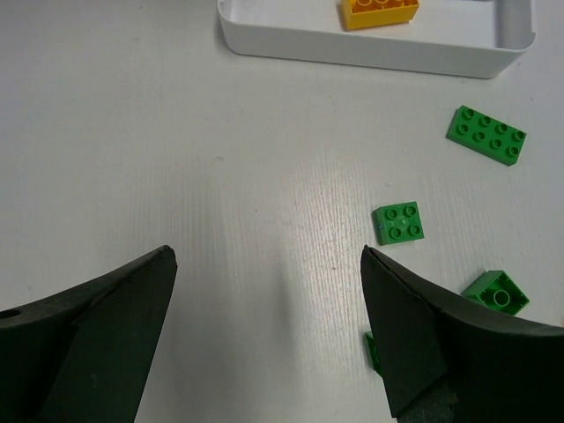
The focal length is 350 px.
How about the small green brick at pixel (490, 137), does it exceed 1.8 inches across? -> nope
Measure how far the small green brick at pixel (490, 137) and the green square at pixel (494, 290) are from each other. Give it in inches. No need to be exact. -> around 5 inches
